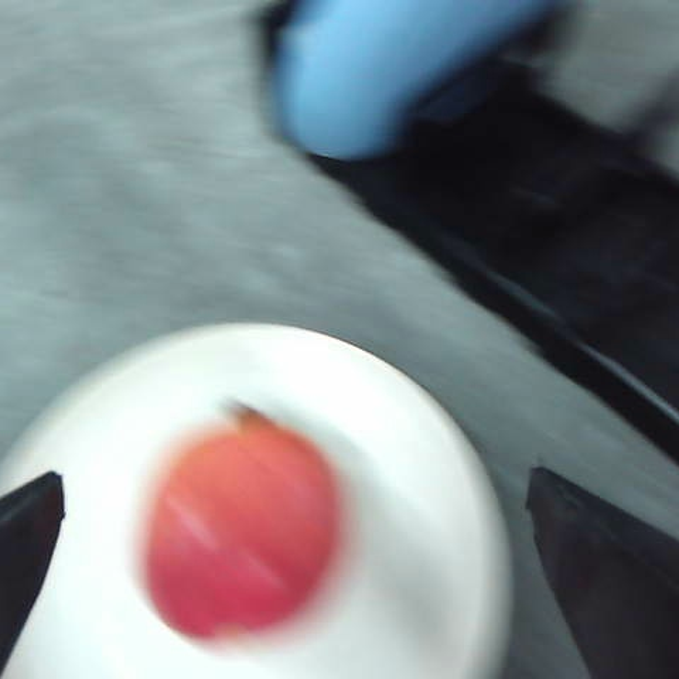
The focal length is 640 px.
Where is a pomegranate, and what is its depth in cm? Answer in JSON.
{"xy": [241, 526], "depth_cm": 21.5}
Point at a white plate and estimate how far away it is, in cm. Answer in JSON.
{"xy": [418, 467], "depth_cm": 26.8}
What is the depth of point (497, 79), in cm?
32.4
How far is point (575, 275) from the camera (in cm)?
30.0
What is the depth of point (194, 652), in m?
0.248
